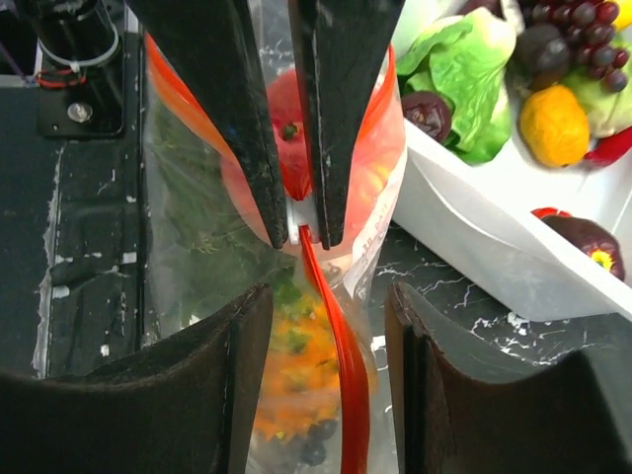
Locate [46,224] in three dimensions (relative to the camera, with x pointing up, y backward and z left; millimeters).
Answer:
(10, -366, 218)

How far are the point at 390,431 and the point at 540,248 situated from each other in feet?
0.62

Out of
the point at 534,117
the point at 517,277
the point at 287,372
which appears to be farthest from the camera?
the point at 534,117

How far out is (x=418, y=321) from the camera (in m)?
0.10

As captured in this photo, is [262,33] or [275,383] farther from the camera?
[262,33]

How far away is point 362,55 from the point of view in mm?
80

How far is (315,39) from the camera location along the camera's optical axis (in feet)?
0.25

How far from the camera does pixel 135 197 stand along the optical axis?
38.6 centimetres

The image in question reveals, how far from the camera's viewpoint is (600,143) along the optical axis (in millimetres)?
463

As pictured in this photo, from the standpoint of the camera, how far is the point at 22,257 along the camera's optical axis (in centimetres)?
35.4

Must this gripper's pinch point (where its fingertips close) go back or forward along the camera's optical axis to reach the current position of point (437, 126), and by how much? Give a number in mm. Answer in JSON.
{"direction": "forward", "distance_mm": 189}

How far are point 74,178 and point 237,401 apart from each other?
355mm

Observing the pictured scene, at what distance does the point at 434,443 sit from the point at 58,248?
367 mm

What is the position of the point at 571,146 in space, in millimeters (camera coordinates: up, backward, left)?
(92, -416, -261)

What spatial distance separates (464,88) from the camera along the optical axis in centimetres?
37.1

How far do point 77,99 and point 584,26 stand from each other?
479 mm

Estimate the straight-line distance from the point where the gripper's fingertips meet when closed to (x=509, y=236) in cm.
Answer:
17.7

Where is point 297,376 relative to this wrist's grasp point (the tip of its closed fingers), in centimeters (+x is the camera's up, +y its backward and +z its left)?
(-4.1, -3.5, 1.2)

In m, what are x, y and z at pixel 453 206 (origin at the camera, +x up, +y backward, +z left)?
(0.021, -0.289, -0.095)

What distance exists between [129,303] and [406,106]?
0.896 ft

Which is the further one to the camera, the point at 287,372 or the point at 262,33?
the point at 262,33

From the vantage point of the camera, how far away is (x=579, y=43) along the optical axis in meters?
0.41

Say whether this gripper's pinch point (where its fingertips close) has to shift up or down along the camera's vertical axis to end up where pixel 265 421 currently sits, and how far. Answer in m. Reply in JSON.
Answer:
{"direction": "down", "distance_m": 0.064}

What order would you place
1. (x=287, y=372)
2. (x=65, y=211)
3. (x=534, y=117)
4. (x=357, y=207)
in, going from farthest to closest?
(x=534, y=117) > (x=65, y=211) > (x=287, y=372) > (x=357, y=207)

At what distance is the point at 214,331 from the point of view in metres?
0.10

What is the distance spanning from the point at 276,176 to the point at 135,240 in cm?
30.3

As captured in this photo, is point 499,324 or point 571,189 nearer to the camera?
point 499,324
